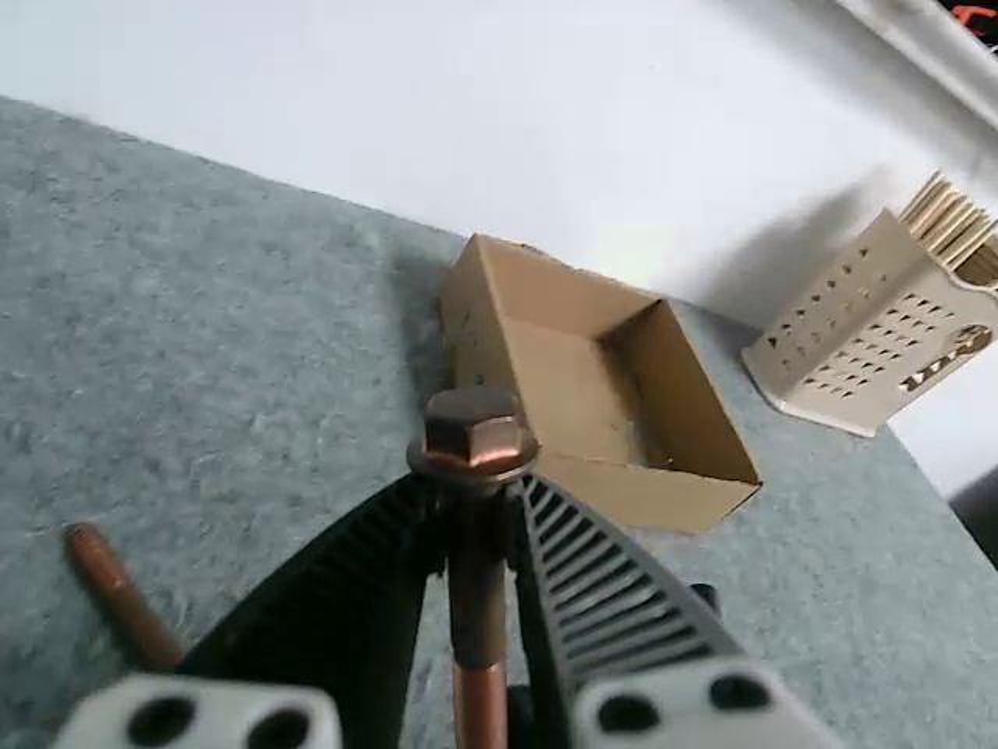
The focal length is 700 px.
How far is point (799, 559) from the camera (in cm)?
43.9
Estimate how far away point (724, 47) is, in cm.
43.5
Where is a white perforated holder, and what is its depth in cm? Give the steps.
Location: (880, 322)
Edge pixels: (797, 416), (947, 266)
Size in the image = sqrt((947 - 797)^2 + (416 - 266)^2) = 212 px
Real size ≈ 15.5 cm
Distance from the camera = focal length * real size / size in the image = 700 * 15.5 / 212 = 51.2 cm
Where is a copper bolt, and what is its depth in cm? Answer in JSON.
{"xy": [473, 440], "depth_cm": 10.3}
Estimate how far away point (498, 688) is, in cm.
12.3
